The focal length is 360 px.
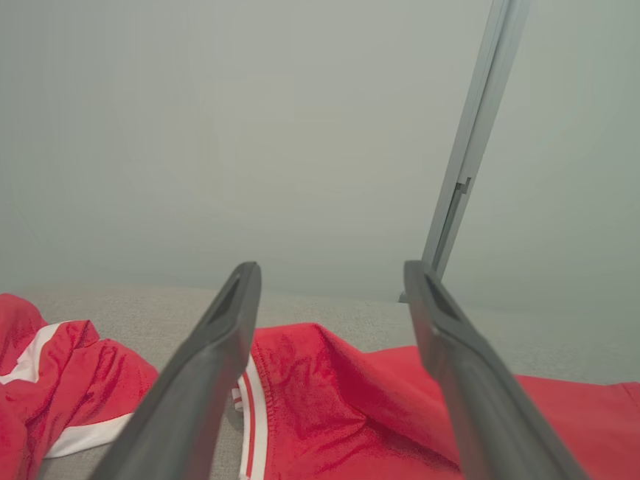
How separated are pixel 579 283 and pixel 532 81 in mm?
490

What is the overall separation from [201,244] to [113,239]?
0.158m

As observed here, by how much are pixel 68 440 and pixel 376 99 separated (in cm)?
59.3

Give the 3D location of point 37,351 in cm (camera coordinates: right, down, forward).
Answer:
(-21.8, 8.6, 28.8)

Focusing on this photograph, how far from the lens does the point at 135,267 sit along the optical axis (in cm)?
71.3

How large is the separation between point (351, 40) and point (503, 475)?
639 mm

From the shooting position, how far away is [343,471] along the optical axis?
24.5cm

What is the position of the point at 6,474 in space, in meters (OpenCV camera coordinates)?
(-0.164, 0.123, 0.192)

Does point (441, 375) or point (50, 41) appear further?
point (50, 41)

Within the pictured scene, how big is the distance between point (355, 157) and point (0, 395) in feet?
1.857

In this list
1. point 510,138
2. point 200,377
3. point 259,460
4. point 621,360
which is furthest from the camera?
point 510,138

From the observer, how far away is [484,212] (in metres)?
0.740

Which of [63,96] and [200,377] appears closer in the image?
[200,377]

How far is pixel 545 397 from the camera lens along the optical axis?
0.335 m

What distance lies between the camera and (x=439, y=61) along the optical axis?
0.602 meters

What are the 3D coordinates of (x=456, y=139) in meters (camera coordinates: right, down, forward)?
(0.256, -0.188, 0.661)

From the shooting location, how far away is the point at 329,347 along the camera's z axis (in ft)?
0.889

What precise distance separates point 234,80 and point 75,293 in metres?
0.386

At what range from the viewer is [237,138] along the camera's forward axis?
0.630m

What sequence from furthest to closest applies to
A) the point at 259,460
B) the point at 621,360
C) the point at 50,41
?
1. the point at 50,41
2. the point at 621,360
3. the point at 259,460

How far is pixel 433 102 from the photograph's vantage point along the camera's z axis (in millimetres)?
629

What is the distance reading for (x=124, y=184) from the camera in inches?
25.44
